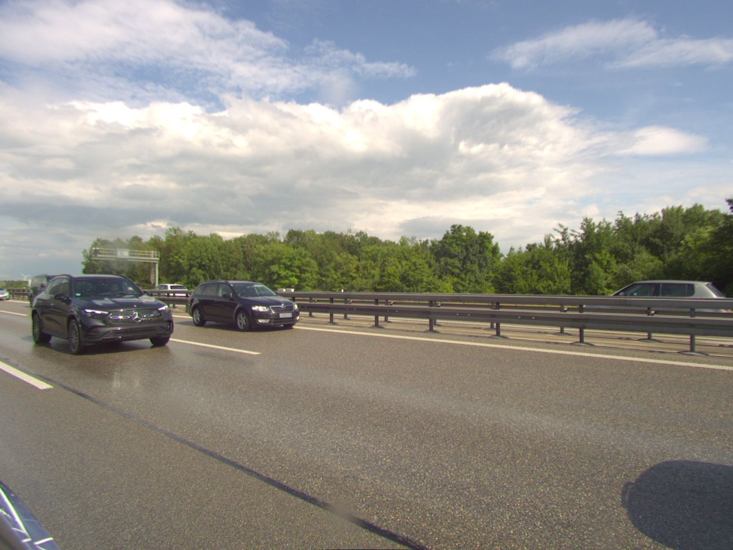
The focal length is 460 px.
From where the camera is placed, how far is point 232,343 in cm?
1073

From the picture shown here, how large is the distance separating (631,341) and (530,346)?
285cm

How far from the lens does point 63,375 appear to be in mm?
7328

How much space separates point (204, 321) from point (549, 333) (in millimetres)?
10384

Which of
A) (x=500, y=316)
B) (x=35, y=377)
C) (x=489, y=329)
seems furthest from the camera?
(x=489, y=329)

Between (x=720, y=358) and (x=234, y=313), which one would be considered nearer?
(x=720, y=358)

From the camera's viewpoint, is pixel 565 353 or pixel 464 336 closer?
pixel 565 353

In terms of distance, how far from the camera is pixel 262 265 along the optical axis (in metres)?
67.5

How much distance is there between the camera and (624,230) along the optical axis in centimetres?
6018

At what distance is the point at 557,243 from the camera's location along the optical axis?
56.3 m

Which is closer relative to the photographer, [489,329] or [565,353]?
[565,353]

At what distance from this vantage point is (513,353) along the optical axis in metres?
8.75

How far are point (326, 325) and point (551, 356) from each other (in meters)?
8.03

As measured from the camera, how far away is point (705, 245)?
95.8 ft

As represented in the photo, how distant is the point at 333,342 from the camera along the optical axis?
10.7 meters

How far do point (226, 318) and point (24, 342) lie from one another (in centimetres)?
498

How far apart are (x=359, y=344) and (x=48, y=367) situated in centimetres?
588

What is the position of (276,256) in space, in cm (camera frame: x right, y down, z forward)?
(-1359, -266, 6937)

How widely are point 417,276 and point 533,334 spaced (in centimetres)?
4766

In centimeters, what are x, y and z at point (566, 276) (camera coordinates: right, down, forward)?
(2196, 10, 4988)

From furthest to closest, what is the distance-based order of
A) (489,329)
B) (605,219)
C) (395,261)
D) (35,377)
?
(395,261)
(605,219)
(489,329)
(35,377)

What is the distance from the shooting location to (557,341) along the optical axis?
34.6 ft

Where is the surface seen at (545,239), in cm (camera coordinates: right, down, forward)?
(2464, -474, 6264)
